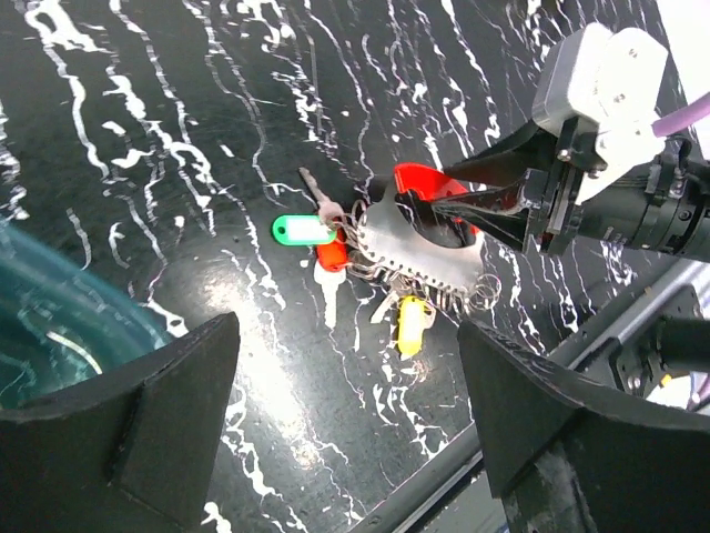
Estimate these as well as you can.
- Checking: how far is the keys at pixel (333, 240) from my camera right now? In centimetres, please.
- 32.5 cm.
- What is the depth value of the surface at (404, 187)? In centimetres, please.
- 32.5 cm from the camera.
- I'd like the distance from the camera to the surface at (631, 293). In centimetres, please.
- Maybe 52.5 cm.
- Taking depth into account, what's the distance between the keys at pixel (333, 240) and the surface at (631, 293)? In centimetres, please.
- 41.0 cm or so.
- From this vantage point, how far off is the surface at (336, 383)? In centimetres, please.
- About 32.8 cm.
